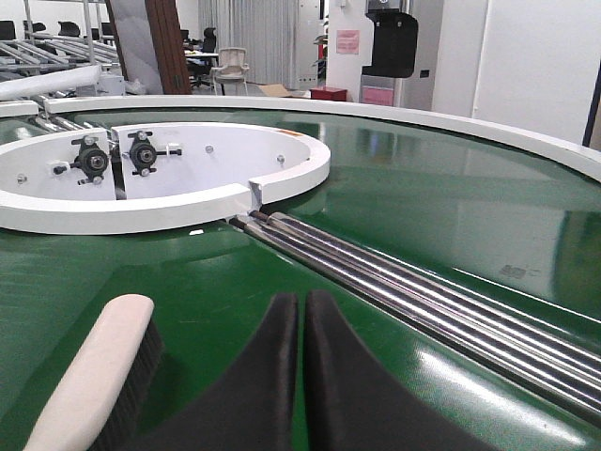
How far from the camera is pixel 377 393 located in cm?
7.8

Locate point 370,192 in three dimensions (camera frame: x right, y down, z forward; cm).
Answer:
(11.9, -3.3, 78.9)

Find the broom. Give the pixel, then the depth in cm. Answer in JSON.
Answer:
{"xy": [94, 376], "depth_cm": 27.3}

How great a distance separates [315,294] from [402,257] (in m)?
0.45

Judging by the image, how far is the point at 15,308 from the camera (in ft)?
1.44

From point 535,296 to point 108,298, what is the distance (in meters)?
0.43

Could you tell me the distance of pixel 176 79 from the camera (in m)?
2.00

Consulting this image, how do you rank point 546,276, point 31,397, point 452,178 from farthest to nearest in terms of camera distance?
point 452,178
point 546,276
point 31,397

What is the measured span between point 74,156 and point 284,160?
440mm

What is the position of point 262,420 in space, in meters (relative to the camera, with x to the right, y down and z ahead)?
(-0.006, 0.031, 0.070)

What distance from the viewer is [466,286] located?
1.628 feet

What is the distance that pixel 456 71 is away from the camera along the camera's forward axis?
3.38 m

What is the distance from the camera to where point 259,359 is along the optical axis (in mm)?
91

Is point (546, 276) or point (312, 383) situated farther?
point (546, 276)

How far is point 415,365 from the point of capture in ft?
1.22

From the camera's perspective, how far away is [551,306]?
462 millimetres

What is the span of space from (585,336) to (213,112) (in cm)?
134.1

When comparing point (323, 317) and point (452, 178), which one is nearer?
point (323, 317)

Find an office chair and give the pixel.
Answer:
(230, 68)
